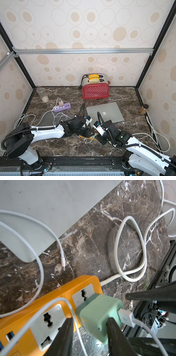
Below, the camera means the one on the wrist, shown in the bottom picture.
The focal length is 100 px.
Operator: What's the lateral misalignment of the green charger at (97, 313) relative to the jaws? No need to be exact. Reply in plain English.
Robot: Centering the tool tip on the green charger at (97, 313) calls for a sideways translation of 1 centimetre right.
